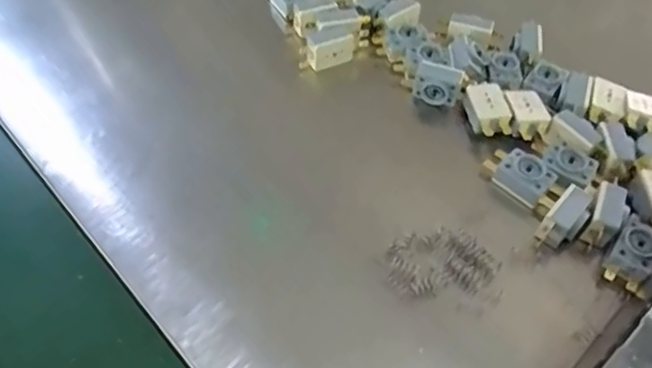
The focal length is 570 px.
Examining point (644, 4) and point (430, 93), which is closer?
point (430, 93)

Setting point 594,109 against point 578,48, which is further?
point 578,48

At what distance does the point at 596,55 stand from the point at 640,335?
0.432 m

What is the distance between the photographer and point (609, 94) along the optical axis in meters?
0.457

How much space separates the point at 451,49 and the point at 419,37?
0.105ft

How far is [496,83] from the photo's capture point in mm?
467

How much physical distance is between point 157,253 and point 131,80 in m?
0.797

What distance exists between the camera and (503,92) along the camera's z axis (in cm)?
45.6

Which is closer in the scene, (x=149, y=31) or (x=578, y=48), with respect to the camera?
(x=578, y=48)

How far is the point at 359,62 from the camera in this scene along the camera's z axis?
51.0 centimetres

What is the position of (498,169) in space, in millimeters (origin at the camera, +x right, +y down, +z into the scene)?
(128, -11, 420)

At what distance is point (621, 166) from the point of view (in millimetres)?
416

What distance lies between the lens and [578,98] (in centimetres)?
44.7

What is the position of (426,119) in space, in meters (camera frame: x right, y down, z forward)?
(0.086, -0.055, 0.484)

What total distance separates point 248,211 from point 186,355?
0.878ft

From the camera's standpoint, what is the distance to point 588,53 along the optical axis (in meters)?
0.623

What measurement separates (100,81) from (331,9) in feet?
2.312

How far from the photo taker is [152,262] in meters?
0.382

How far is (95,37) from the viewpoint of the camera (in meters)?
0.984

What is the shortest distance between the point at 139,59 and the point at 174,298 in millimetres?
808

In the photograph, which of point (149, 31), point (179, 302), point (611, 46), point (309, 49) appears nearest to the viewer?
point (179, 302)

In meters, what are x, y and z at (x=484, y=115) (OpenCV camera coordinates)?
(0.124, -0.054, 0.444)

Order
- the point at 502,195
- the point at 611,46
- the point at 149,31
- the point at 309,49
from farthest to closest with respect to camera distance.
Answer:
the point at 149,31
the point at 611,46
the point at 309,49
the point at 502,195
